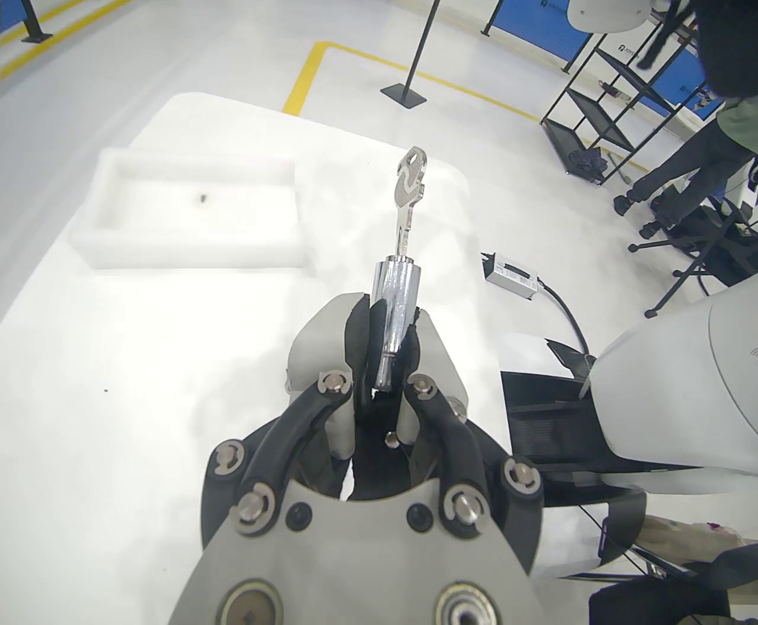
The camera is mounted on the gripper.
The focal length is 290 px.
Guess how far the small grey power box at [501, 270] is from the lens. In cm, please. 135.0 cm
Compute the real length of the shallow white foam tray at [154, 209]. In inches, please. 10.2 in
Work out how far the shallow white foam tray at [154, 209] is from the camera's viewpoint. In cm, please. 35.7 cm
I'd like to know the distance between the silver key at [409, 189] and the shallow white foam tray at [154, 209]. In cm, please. 38.7 cm
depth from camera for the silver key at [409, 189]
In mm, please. 117 mm
